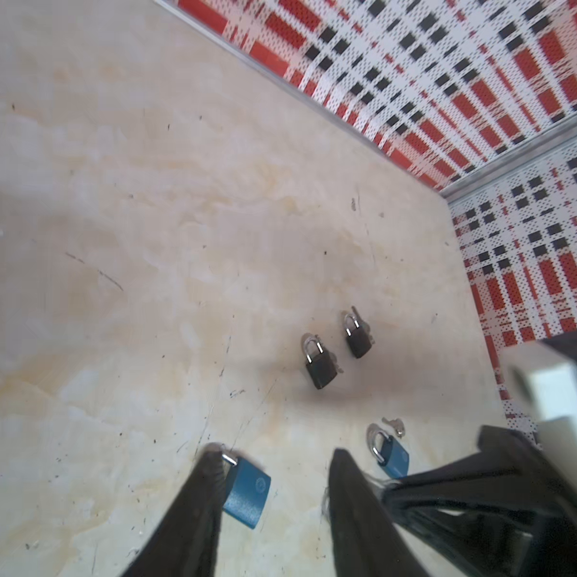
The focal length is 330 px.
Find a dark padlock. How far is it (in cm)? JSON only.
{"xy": [360, 340], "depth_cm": 41.1}
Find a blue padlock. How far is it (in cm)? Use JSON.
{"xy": [391, 456], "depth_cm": 37.4}
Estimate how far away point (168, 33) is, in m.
0.384
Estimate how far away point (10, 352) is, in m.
0.209
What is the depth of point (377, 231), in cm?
53.8
